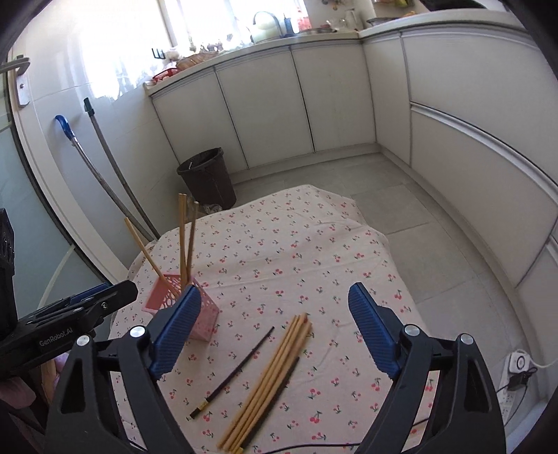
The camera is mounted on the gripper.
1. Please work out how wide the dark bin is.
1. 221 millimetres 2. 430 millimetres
1
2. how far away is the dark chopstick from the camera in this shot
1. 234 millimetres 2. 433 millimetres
1
